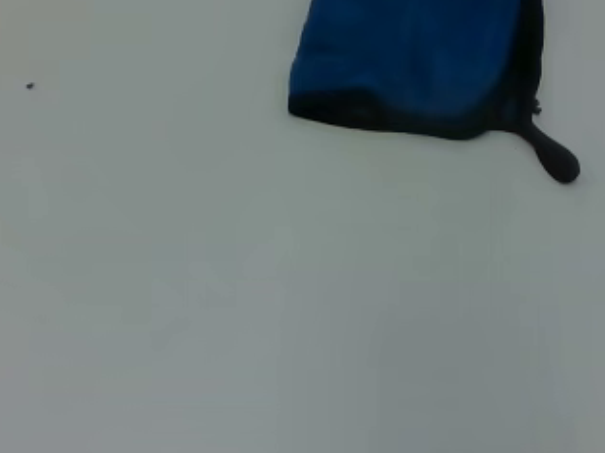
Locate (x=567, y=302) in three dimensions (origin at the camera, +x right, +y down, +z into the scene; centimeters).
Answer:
(12.0, 3.4, 53.6)

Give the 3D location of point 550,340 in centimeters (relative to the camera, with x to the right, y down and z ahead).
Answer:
(11.0, 5.1, 52.5)

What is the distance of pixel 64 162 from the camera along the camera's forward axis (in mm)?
570

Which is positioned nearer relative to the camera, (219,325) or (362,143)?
(219,325)

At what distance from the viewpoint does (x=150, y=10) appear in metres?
0.622

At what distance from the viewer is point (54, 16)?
61.8 centimetres

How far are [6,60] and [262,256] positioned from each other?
0.177 m

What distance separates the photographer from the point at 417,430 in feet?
1.642

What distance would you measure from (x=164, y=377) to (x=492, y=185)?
0.605 ft

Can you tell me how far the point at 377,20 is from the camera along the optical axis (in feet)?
1.992

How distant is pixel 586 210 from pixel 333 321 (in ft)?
0.445

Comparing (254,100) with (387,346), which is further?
(254,100)

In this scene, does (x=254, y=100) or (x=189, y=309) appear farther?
(x=254, y=100)

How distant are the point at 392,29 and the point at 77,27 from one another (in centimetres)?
16.6

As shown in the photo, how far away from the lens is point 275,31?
0.616 meters

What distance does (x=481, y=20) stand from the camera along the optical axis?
60.7 cm

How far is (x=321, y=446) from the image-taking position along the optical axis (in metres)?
0.496

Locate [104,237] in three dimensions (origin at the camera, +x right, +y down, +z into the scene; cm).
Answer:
(-9.3, 0.5, 54.8)

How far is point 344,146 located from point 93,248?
133 mm

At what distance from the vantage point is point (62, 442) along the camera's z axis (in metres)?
0.494

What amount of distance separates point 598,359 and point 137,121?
0.248 m
